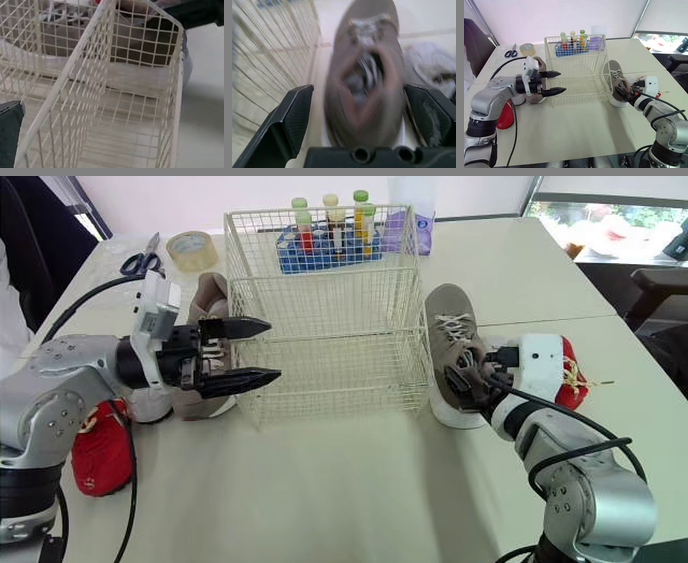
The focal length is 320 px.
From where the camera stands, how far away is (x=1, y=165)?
0.263 feet

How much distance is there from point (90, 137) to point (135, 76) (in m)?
0.09

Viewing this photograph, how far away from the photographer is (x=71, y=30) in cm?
34.7

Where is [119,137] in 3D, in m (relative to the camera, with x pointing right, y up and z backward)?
(0.008, -0.055, -0.321)

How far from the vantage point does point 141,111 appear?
13.84 inches

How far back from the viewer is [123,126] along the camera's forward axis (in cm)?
33.3

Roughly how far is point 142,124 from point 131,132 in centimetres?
1.7

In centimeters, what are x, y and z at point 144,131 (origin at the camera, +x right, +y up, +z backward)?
(3.4, -4.9, -33.0)

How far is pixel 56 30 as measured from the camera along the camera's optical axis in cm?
34.6

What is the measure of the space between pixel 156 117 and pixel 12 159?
0.884 ft

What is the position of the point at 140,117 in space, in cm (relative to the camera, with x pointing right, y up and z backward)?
(3.1, -3.6, -34.5)

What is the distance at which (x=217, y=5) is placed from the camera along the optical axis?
0.30 meters

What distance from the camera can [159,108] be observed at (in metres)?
0.36

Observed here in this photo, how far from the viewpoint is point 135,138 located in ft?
1.06

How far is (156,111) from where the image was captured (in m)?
0.35
